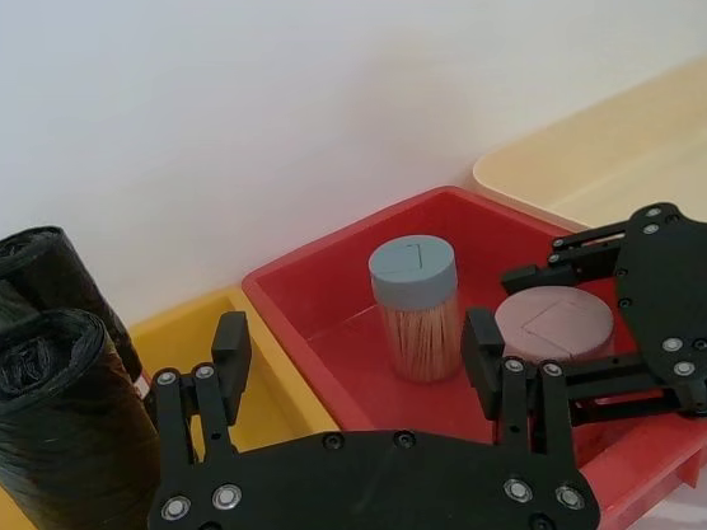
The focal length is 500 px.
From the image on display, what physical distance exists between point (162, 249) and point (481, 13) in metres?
0.287

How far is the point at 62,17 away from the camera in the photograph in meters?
0.245

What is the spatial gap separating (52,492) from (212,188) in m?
0.208

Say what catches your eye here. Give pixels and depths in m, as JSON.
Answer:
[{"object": "garbage bag", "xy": [56, 454], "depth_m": 0.130}, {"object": "toothpick jar", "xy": [415, 309], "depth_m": 0.291}]

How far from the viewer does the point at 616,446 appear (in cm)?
17.8

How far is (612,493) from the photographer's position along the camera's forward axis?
16.4 cm

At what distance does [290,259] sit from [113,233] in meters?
0.117

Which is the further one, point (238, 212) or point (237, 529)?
point (238, 212)

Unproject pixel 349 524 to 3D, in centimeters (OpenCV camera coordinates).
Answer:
(-0.1, 5.0, 9.6)

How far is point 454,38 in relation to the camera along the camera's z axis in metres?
0.373

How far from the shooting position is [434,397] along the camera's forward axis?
0.314 metres

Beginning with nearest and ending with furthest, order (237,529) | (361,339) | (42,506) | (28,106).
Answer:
(237,529), (42,506), (28,106), (361,339)

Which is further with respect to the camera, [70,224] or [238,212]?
[238,212]

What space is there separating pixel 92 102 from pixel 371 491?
0.251 m

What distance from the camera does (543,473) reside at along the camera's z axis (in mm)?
106

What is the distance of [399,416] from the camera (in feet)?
0.999

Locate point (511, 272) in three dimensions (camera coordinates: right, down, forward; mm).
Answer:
(72, 4, 231)

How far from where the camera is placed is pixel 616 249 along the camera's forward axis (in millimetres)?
200
